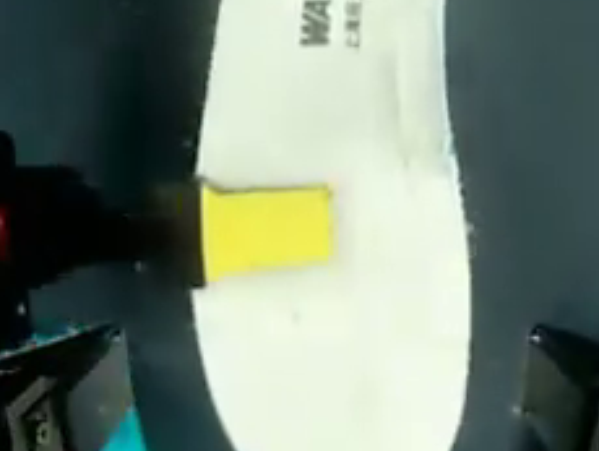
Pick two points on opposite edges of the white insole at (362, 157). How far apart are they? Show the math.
Real size: about 7.4 cm
Edge pixels: (199, 157), (454, 157)
Size in pixels = 454 - 199 = 255 px
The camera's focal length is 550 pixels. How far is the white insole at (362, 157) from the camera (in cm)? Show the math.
Depth = focal length * real size / size in pixels = 550 * 7.4 / 255 = 16.0 cm
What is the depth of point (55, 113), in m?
0.345
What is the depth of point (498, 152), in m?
0.326
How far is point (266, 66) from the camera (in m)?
0.159
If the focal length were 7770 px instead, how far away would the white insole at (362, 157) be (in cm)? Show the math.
Depth = focal length * real size / size in pixels = 7770 * 7.4 / 255 = 225.5 cm
